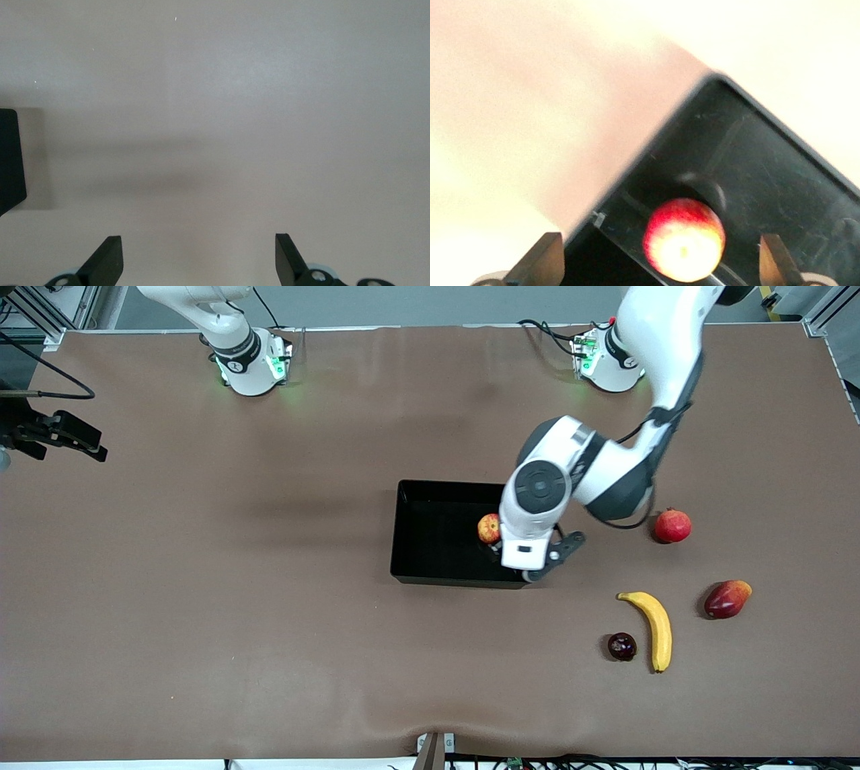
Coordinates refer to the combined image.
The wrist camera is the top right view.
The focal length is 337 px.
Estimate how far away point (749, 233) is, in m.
0.352
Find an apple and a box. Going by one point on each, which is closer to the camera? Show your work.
Apple: pixel (683, 239), depth ≈ 29.3 cm
Box: pixel (818, 207), depth ≈ 33.4 cm
Compare the depths: 29.3 < 33.4
Closer: apple
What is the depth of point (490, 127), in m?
0.379
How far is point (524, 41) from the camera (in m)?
0.352
